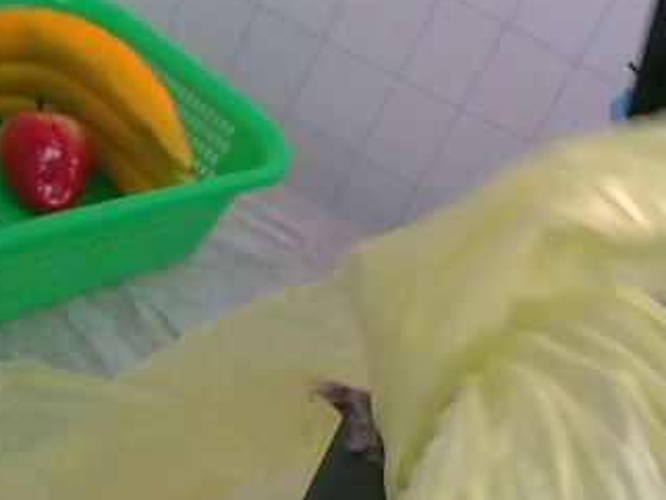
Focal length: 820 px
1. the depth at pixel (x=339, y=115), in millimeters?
The depth is 763mm.
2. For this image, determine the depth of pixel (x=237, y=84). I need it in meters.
I'd estimate 0.774m.
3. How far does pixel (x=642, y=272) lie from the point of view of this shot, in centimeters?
Approximately 11.8cm.
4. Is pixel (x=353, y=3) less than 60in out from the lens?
yes
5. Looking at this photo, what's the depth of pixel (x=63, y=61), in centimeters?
The camera is 54.7cm from pixel (x=63, y=61).
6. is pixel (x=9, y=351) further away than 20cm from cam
yes
